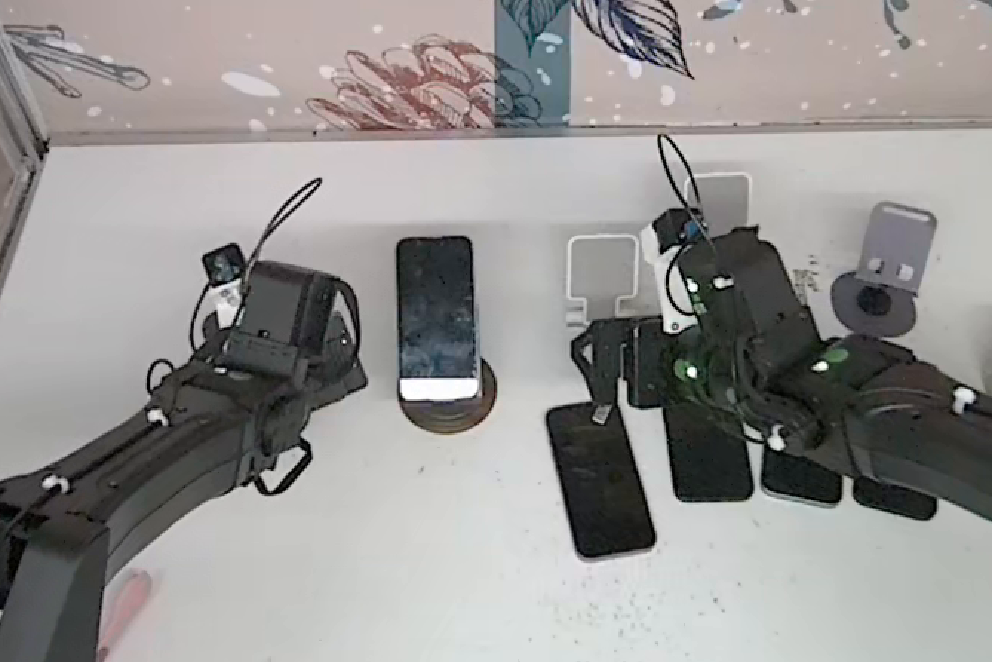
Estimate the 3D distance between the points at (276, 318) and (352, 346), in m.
0.166
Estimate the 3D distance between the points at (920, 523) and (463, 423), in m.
0.408
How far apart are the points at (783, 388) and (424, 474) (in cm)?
40.6
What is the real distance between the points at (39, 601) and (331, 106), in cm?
82.0
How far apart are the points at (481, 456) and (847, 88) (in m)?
0.612
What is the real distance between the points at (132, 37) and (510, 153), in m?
0.440
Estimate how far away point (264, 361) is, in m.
0.738
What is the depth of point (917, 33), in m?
1.188
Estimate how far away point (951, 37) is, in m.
1.194
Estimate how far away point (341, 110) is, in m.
1.255
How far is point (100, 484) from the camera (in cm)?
52.8
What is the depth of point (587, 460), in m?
0.961
